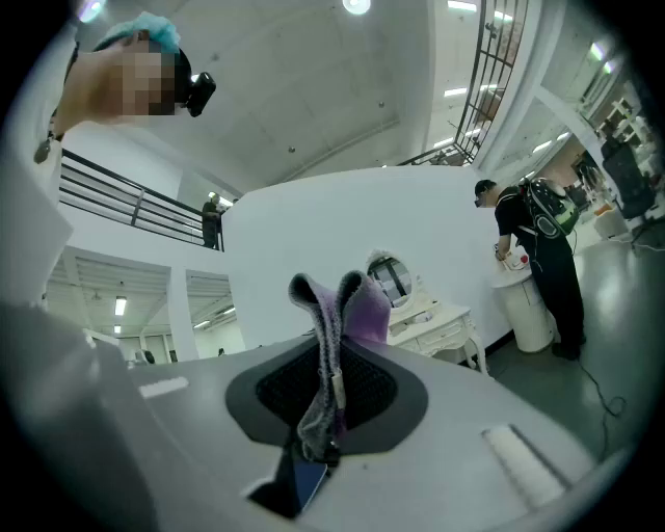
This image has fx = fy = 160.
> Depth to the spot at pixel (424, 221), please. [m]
1.62 metres
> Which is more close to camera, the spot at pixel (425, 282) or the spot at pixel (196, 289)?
the spot at pixel (425, 282)
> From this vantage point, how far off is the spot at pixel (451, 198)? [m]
1.56 metres
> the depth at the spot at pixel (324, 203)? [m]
2.09 metres
